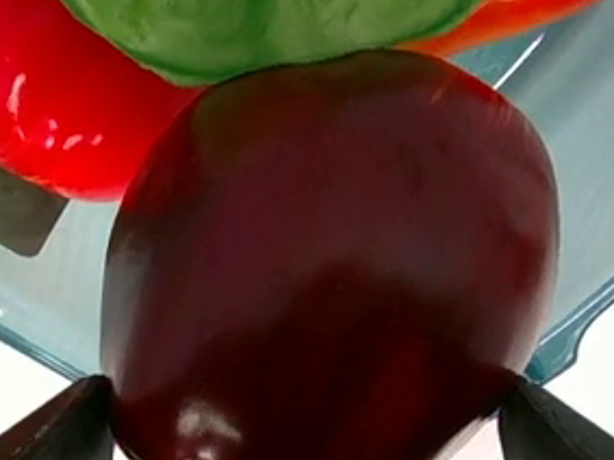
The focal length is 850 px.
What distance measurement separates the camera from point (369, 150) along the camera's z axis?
12.5 cm

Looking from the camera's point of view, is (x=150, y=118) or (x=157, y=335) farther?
(x=150, y=118)

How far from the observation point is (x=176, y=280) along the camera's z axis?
0.122m

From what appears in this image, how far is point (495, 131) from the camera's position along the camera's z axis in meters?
0.134

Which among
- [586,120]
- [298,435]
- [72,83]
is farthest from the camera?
[586,120]

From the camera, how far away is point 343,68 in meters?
0.142

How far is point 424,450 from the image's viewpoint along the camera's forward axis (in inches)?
4.79

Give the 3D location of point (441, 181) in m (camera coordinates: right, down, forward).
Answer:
(0.020, -0.007, 0.125)

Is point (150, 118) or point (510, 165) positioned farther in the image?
point (150, 118)

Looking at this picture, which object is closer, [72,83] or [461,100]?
[461,100]

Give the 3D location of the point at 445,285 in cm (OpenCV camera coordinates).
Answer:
(2.0, 0.8, 12.1)

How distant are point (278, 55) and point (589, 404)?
0.208m

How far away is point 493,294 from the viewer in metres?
0.126

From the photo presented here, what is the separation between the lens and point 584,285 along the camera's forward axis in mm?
201

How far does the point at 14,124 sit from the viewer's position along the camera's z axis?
0.189 m

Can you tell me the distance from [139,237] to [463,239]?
49mm

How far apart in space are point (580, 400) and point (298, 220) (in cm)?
22.6

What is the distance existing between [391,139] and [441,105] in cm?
1.3

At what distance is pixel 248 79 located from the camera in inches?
5.97

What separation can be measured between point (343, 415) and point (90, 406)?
1.47 inches

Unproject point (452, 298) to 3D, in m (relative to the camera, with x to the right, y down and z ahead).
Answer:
(0.021, 0.010, 0.122)

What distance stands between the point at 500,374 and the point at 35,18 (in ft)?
0.390

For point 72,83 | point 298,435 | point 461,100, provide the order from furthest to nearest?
1. point 72,83
2. point 461,100
3. point 298,435
